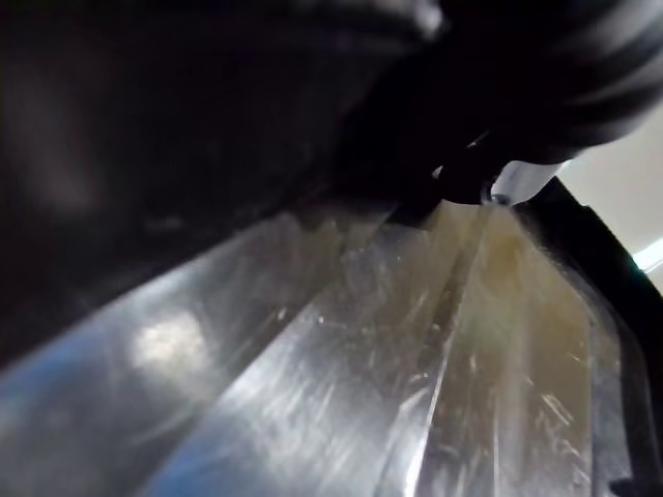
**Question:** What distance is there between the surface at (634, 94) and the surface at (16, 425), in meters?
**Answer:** 0.219

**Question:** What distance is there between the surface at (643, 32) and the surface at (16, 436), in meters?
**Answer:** 0.236

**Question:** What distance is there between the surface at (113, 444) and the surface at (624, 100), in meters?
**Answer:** 0.199

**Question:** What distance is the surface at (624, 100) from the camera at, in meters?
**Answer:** 0.100

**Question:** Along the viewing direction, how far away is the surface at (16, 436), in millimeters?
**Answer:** 100

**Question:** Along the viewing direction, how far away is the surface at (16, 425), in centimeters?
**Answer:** 10.1

